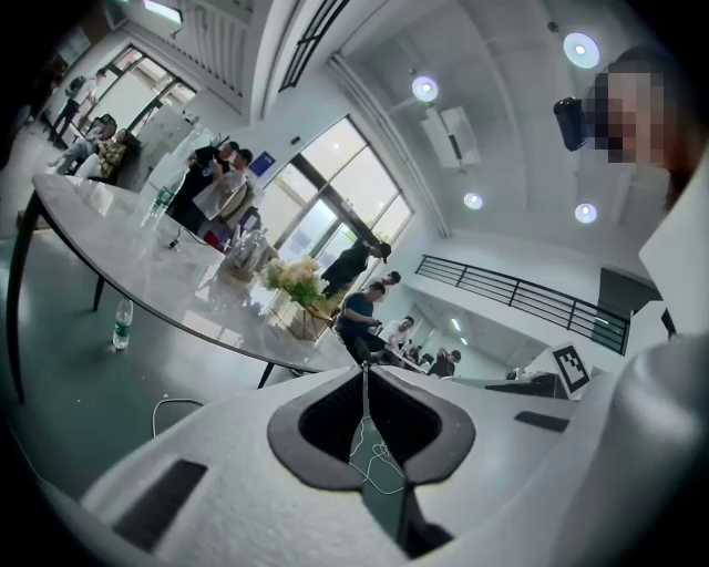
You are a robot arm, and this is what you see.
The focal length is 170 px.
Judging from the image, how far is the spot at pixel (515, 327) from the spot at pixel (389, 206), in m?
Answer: ~4.52 m
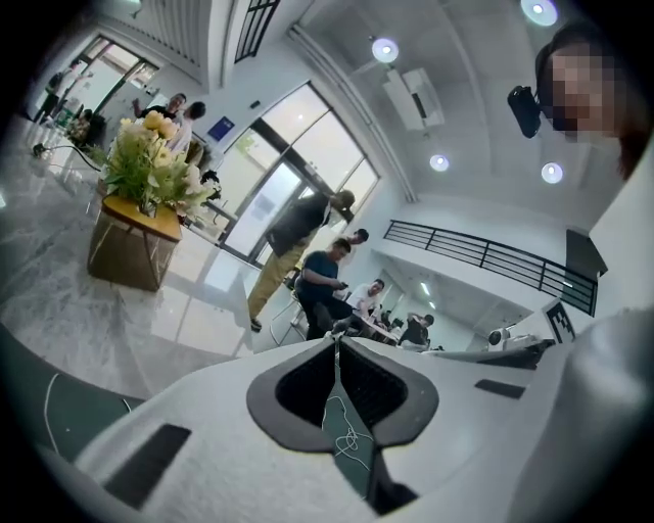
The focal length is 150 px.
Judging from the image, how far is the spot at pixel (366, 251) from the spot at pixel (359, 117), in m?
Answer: ~3.95 m
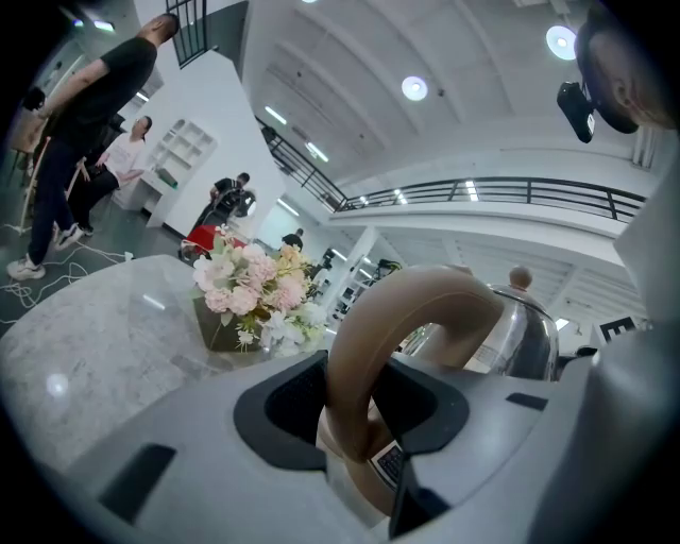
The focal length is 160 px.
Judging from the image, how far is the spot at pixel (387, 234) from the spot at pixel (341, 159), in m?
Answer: ~4.84 m
